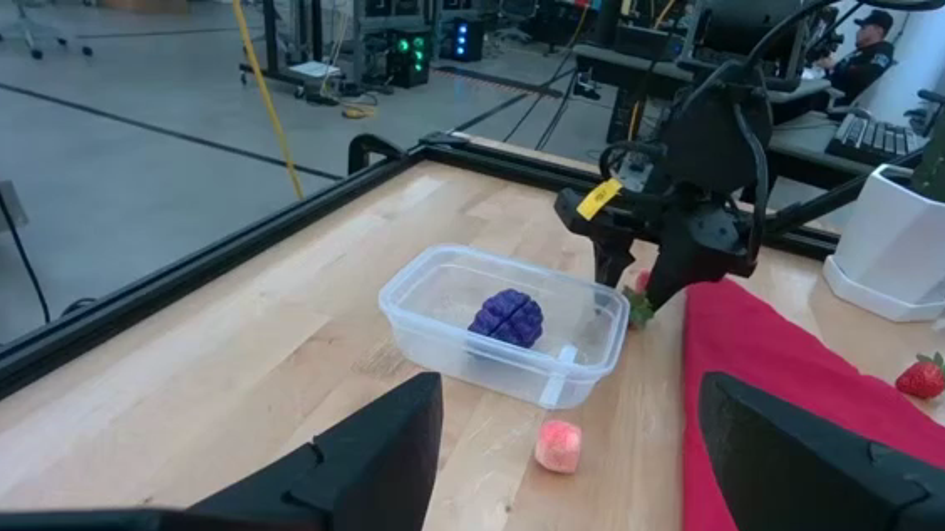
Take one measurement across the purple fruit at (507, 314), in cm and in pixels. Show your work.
Physical span ~ 4.8 cm
Opposite edges: (482, 306), (542, 326)
Span in pixels = sqrt((542 - 482)**2 + (326 - 306)**2) = 63 px
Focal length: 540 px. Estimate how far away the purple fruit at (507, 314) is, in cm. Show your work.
Distance from the camera = focal length * physical span / span in pixels = 540 * 4.8 / 63 = 41.1 cm
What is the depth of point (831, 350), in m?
0.522
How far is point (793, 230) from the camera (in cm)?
74.2
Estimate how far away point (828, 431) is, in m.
0.077
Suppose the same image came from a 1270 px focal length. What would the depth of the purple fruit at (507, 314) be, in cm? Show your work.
Distance from the camera = focal length * physical span / span in pixels = 1270 * 4.8 / 63 = 96.8 cm
